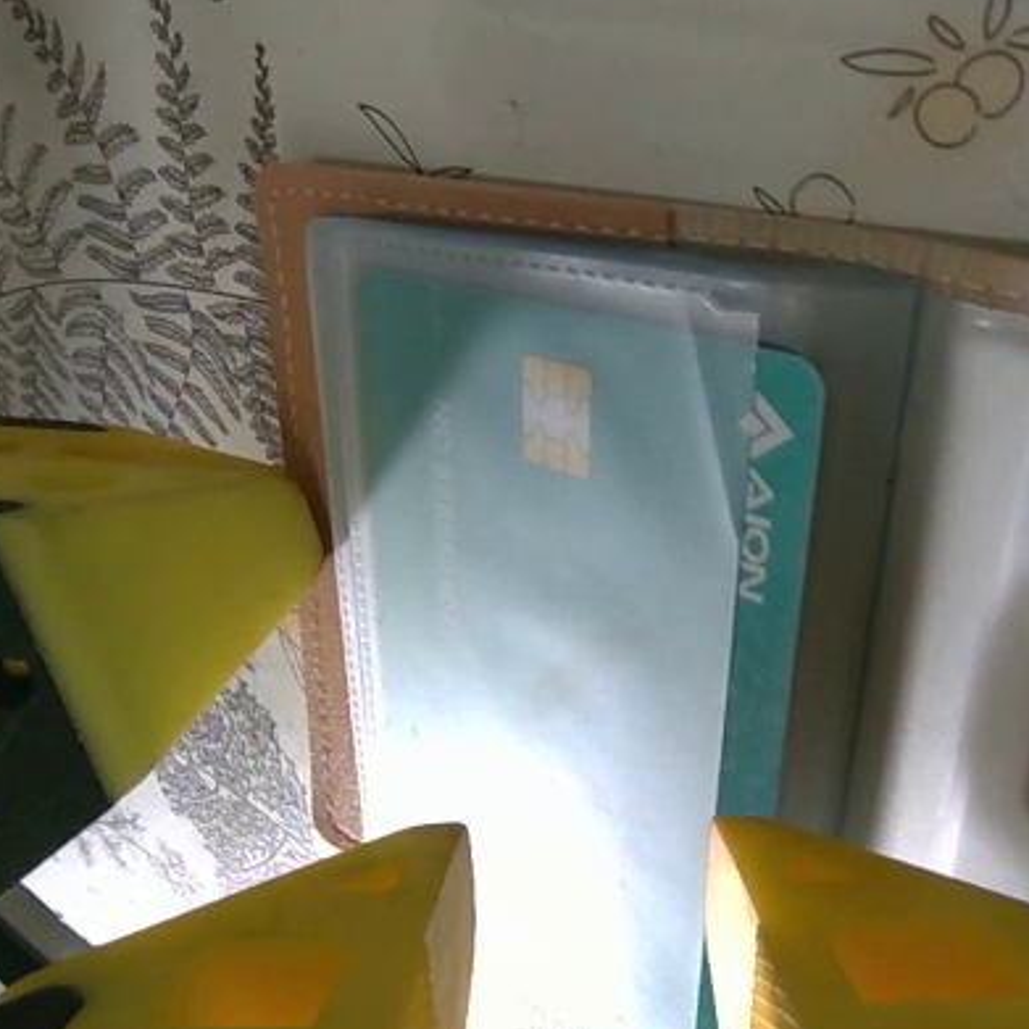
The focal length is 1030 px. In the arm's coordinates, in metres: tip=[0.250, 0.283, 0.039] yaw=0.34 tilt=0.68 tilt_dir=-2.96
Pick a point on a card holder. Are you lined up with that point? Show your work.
Card holder: pixel (967, 559)
Spot straight below the gripper: (671, 798)
Gap right in the image ≈ 0.024 m
Gap up in the image ≈ 0.030 m
Image right, in the arm's axes = (cos(yaw), sin(yaw)) = (cos(0.34), sin(0.34)) = (0.943, 0.333)
Image up, in the arm's axes = (-sin(yaw), cos(yaw)) = (-0.333, 0.943)
Move = gap right · image right + gap up · image up = 0.024 · (0.943, 0.333) + 0.030 · (-0.333, 0.943) = (0.013, 0.036) m
Target = tip + move = (0.250, 0.283) + (0.013, 0.036) = (0.263, 0.319) m
Distance to move = √(0.013² + 0.036²) = 0.038 m
Lined up (within 0.02 m)? 0.038 ≥ 0.02, so no
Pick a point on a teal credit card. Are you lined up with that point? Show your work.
Teal credit card: pixel (572, 559)
Spot straight below the gripper: (671, 798)
Gap right in the image ≈ -0.011 m
Gap up in the image ≈ 0.023 m
Image right, in the arm's axes = (cos(yaw), sin(yaw)) = (cos(0.34), sin(0.34)) = (0.943, 0.333)
Image up, in the arm's axes = (-sin(yaw), cos(yaw)) = (-0.333, 0.943)
Move = gap right · image right + gap up · image up = -0.011 · (0.943, 0.333) + 0.023 · (-0.333, 0.943) = (-0.018, 0.018) m
Target = tip + move = (0.250, 0.283) + (-0.018, 0.018) = (0.232, 0.301) m
Distance to move = √((-0.018)² + 0.018²) = 0.025 m
Lined up (within 0.02 m)? 0.025 ≥ 0.02, so no
